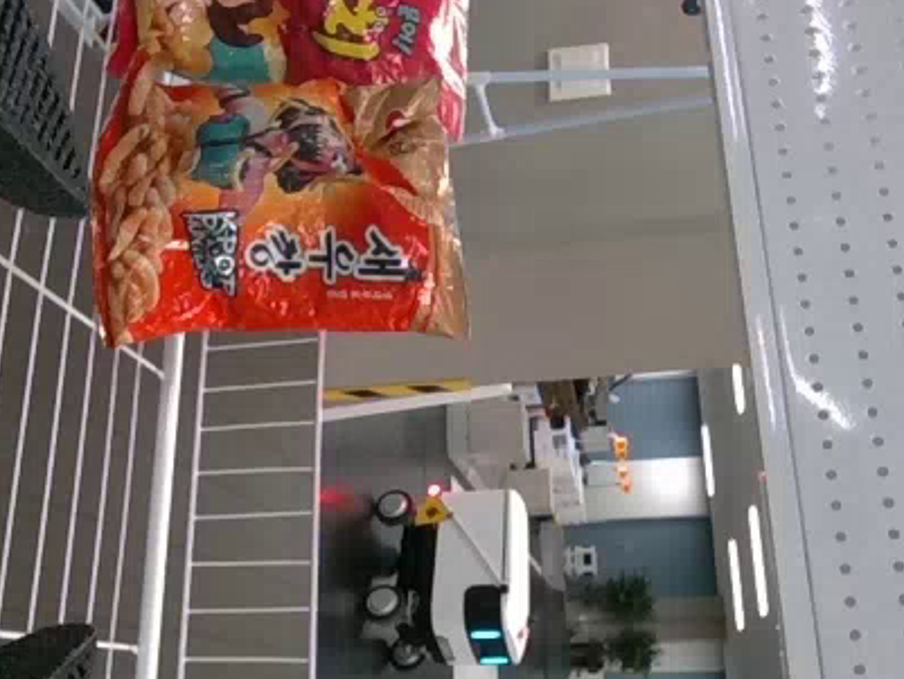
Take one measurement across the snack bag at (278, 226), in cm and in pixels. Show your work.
Physical size ≈ 13.8 cm
Opposite edges: (274, 85), (281, 329)
Size in pixels = √((281 − 274)² + (329 − 85)²) = 244 px
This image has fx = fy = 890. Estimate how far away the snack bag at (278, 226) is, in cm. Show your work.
Depth = focal length × physical size ÷ size in pixels = 890 × 13.8 ÷ 244 = 50.3 cm
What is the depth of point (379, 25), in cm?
52.8
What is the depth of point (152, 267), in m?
0.489
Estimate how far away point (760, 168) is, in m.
0.511
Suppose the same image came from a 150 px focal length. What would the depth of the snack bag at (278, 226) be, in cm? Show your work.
Depth = focal length × physical size ÷ size in pixels = 150 × 13.8 ÷ 244 = 8.5 cm
